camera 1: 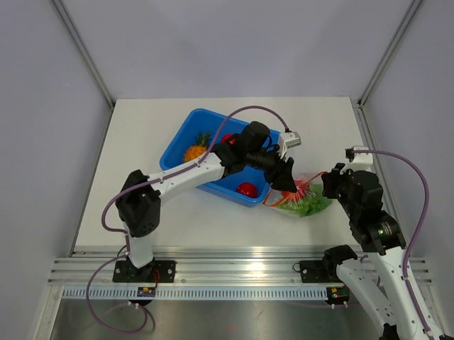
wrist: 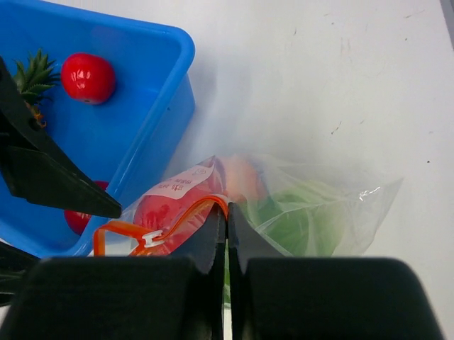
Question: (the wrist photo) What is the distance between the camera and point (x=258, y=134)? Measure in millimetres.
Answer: 414

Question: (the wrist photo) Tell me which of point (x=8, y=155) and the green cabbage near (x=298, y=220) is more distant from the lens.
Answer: green cabbage near (x=298, y=220)

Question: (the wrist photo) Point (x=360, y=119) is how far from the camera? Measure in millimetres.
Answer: 392

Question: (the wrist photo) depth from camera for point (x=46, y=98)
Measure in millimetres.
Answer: 496

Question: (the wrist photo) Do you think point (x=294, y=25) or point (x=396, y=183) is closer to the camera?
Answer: point (x=396, y=183)

